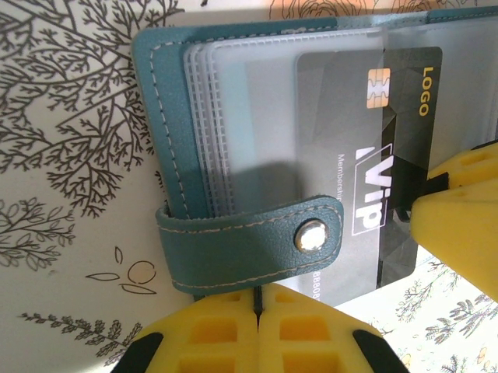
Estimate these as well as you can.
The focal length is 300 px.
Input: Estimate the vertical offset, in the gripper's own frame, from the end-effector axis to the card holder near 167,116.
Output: up: 2.2 inches
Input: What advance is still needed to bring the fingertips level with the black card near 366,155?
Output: 0.8 inches
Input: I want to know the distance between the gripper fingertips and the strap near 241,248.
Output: 1.1 inches
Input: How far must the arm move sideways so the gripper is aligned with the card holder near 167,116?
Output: left: 0.8 inches
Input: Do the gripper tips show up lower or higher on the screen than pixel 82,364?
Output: higher
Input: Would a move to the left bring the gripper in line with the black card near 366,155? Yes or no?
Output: no
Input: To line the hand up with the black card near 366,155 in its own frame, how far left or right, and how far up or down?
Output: right: 1.4 inches, up: 1.5 inches
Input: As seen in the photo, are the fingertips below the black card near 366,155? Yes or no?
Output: yes
